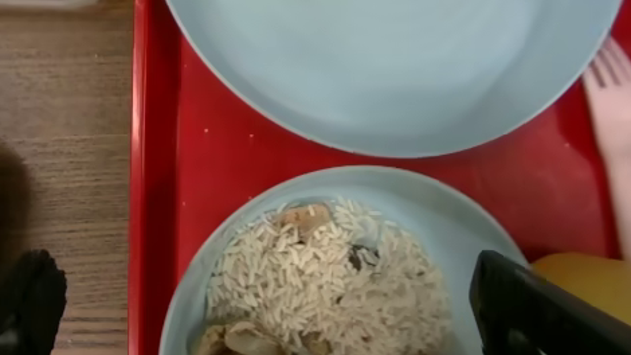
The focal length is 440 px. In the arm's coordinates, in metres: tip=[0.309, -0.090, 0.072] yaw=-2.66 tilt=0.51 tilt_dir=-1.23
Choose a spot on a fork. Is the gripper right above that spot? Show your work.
Fork: pixel (614, 85)
Where the gripper would land: (250, 217)
Offset right in the image ≈ 0.152 m
Offset up in the image ≈ 0.053 m
Image right, in the arm's axes = (cos(yaw), sin(yaw)) = (cos(-2.66), sin(-2.66)) = (-0.886, -0.463)
Image up, in the arm's axes = (-sin(yaw), cos(yaw)) = (0.463, -0.886)
Move = offset right × image right + offset up × image up = 0.152 × (-0.886, -0.463) + 0.053 × (0.463, -0.886) = (-0.110, -0.117) m
New position = tip + move = (0.309, -0.090) + (-0.110, -0.117) = (0.199, -0.207) m
Distance to move = √((-0.110)² + (-0.117)²) = 0.161 m
Lined up (within 0.02 m)? 0.161 ≥ 0.02, so no
